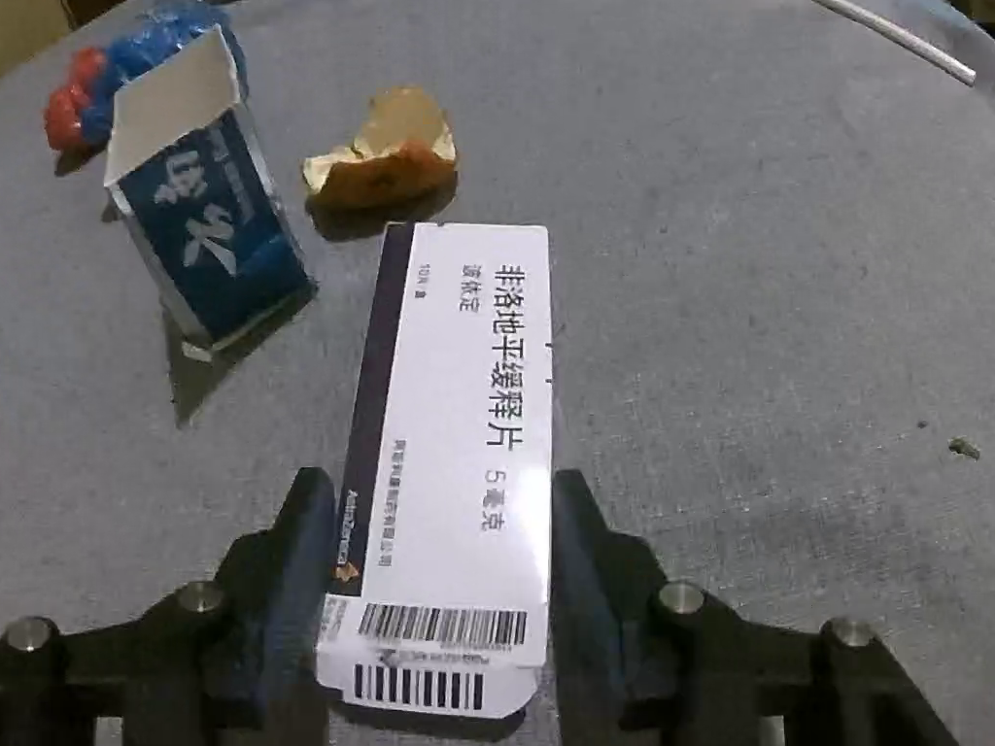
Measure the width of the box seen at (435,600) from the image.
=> 4.2cm
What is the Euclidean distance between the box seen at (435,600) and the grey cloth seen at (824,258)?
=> 14.5cm
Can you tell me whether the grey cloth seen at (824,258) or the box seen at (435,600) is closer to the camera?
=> the box
